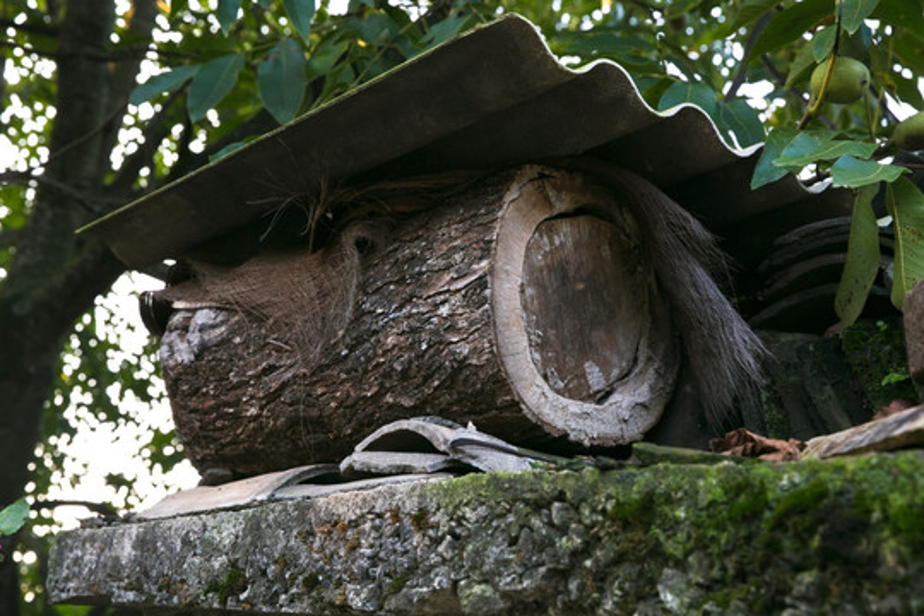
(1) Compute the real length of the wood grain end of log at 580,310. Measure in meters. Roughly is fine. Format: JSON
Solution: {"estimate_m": 0.3}
